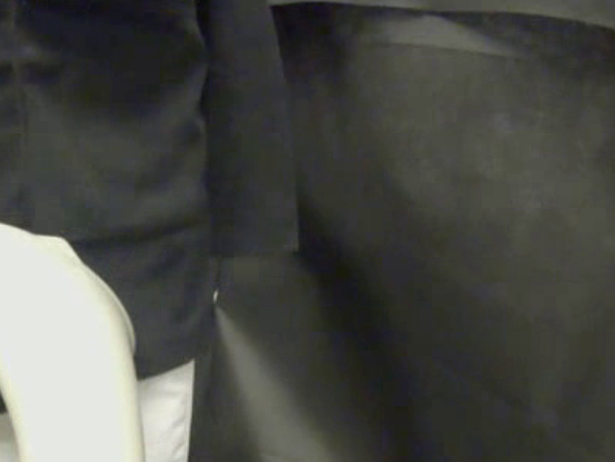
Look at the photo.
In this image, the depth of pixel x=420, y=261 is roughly 20 inches.
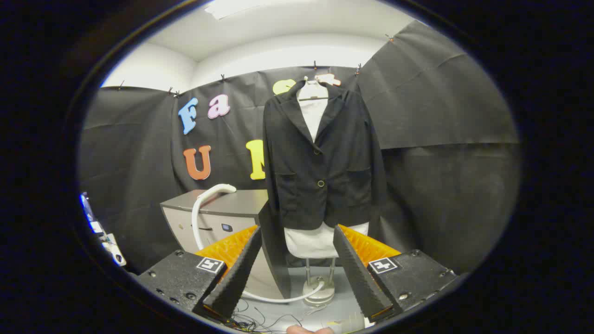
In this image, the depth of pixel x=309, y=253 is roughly 21 inches.
